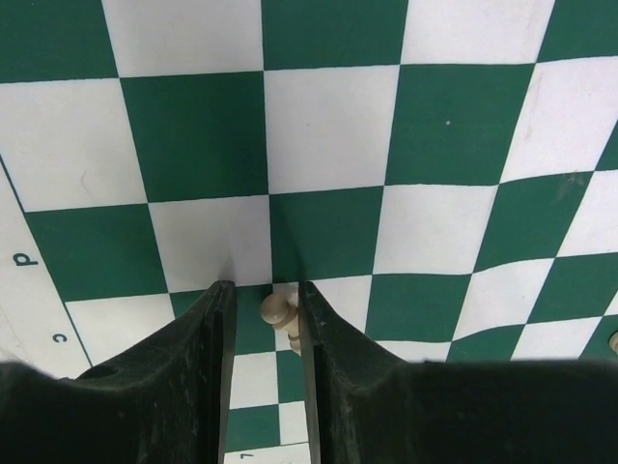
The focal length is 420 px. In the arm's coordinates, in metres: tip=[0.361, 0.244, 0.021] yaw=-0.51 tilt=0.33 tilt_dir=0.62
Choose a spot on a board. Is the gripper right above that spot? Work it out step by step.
Board: pixel (415, 152)
Going straight down, the gripper lands at: (264, 283)
Error right in the picture ≈ 0.048 m
Error up in the picture ≈ 0.047 m
Picture right, in the arm's axes = (cos(yaw), sin(yaw)) = (cos(-0.51), sin(-0.51)) = (0.873, -0.488)
Picture up, in the arm's axes = (-sin(yaw), cos(yaw)) = (0.488, 0.873)
Move = error right × picture right + error up × picture up = 0.048 × (0.873, -0.488) + 0.047 × (0.488, 0.873) = (0.065, 0.018) m
Target = tip + move = (0.361, 0.244) + (0.065, 0.018) = (0.426, 0.262) m
Length of the move = √(0.065² + 0.018²) = 0.067 m
Lined up (within 0.02 m)? 0.067 ≥ 0.02, so no
